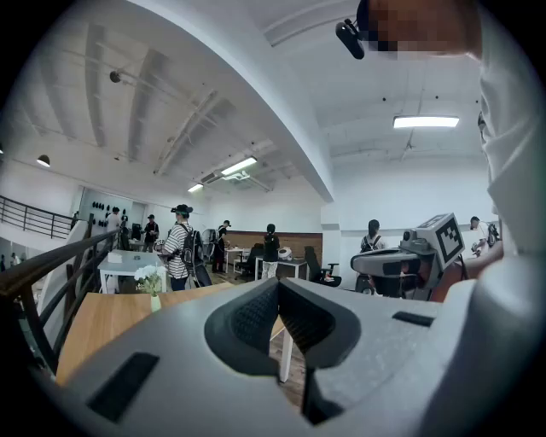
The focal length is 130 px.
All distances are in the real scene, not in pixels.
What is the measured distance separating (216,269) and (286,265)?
2.240 m

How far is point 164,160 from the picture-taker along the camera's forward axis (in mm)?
3263

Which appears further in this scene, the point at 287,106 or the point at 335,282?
the point at 335,282

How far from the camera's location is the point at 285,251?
9.977 feet

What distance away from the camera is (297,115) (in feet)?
3.996

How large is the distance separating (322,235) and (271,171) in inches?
91.94

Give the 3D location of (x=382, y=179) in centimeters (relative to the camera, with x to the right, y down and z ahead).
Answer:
(251.8, -83.0, 243.6)

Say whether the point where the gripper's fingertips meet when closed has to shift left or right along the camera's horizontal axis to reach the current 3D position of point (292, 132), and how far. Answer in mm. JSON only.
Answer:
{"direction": "right", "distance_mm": 148}

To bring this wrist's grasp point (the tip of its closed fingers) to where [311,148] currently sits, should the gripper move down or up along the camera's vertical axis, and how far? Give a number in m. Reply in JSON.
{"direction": "up", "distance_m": 0.920}

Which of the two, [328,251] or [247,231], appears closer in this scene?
[328,251]

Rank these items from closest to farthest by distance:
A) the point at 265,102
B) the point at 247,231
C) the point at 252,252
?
1. the point at 265,102
2. the point at 252,252
3. the point at 247,231

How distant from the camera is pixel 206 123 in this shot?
220.1cm

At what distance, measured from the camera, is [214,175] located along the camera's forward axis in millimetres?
3320

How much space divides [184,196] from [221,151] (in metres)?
3.594

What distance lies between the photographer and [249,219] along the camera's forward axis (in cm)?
450.7

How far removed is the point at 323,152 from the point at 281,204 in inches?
80.20

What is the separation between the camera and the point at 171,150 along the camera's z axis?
2.856 meters

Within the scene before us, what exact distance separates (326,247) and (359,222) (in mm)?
953

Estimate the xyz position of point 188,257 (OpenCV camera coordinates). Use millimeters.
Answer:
(-1038, 507, 1326)

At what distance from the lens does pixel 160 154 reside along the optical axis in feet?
10.272

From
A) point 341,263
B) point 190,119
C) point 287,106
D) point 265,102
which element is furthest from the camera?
point 341,263

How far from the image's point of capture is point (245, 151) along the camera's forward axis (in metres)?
3.023

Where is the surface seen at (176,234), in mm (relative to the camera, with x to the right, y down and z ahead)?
(-1195, 233, 1324)

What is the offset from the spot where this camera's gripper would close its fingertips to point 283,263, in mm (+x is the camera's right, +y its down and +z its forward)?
(183, 1012, 2613)

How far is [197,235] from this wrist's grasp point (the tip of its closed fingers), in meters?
1.778

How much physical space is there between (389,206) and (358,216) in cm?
74.2

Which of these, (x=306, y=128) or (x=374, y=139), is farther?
(x=374, y=139)
